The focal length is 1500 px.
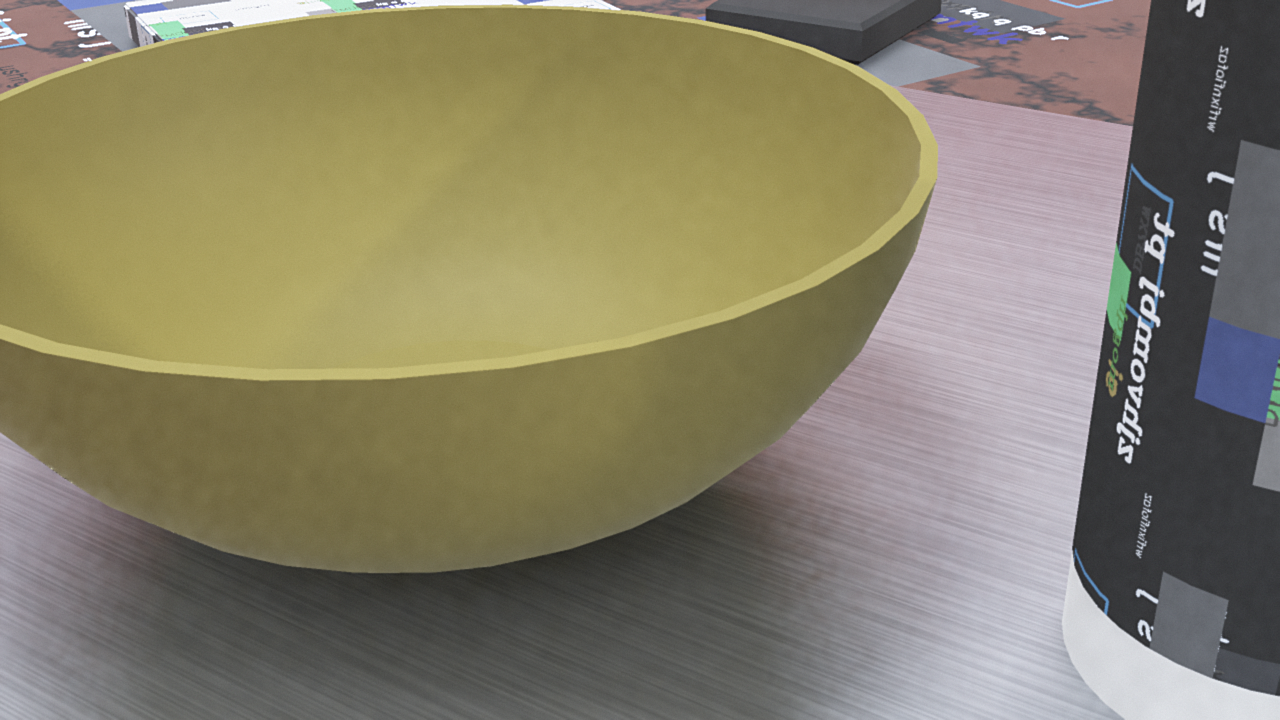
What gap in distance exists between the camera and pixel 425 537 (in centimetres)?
22.0

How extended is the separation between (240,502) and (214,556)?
65 mm

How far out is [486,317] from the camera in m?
0.34

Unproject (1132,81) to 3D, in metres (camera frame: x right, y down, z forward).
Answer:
(0.169, -0.096, 0.517)

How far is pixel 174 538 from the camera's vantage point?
0.28m

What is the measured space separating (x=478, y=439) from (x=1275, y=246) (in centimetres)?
10.5

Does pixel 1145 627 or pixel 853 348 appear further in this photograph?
pixel 853 348

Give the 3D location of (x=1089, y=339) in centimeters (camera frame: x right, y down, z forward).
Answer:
(10.2, -0.5, 34.2)

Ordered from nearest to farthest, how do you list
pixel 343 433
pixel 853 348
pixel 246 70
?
pixel 343 433, pixel 853 348, pixel 246 70

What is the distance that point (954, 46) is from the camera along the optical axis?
557 millimetres

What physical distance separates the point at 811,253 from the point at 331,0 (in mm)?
324

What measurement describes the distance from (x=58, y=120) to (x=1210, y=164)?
0.23 metres

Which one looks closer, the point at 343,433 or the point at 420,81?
the point at 343,433

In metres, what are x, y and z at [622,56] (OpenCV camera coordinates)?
(-0.004, -0.071, 0.351)

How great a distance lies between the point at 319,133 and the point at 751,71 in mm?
103

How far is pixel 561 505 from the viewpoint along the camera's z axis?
0.722ft

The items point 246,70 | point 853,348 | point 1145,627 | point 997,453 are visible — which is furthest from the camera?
point 246,70

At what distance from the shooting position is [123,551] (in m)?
0.27

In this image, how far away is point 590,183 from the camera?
35.5 cm

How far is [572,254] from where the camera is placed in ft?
1.15

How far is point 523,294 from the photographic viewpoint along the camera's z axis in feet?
1.14

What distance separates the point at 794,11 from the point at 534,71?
0.21m
